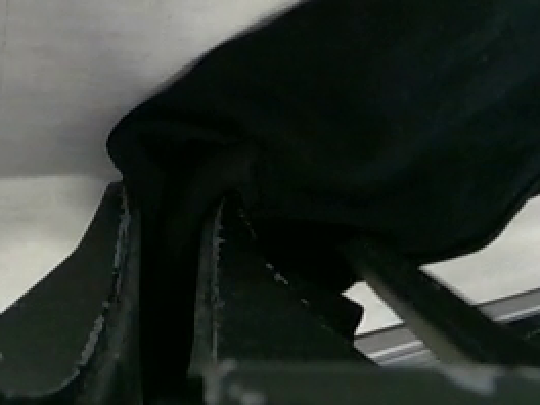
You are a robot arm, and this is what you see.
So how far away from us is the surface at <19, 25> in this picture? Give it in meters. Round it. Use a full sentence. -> Relative to the camera, the surface at <19, 25> sits at a depth of 0.11 meters.
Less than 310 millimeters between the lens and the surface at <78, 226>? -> yes
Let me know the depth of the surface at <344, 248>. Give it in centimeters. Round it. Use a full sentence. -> The distance from the camera to the surface at <344, 248> is 19 centimeters.
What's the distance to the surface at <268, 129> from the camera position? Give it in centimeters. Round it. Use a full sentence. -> The distance between the lens and the surface at <268, 129> is 15 centimeters.
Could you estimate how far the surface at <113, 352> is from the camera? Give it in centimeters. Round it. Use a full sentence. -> Looking through the camera, the surface at <113, 352> is about 8 centimeters away.
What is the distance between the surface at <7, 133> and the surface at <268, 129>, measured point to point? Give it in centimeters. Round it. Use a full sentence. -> The direct distance between the surface at <7, 133> and the surface at <268, 129> works out to 5 centimeters.
